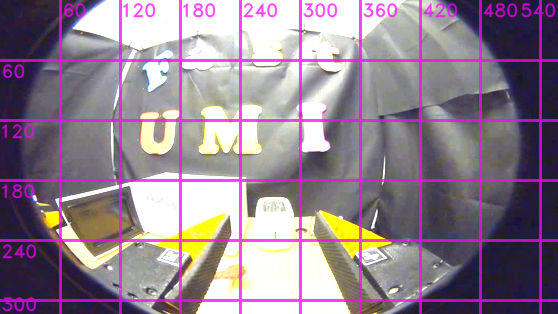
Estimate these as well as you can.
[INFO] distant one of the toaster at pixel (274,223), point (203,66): point (203,66)
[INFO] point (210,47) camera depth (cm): 84
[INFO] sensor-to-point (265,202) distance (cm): 66
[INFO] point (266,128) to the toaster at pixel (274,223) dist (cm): 58
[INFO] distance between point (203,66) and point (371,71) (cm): 111
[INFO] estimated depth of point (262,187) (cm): 91
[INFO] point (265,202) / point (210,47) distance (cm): 116
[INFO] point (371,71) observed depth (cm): 84
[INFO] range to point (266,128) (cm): 90
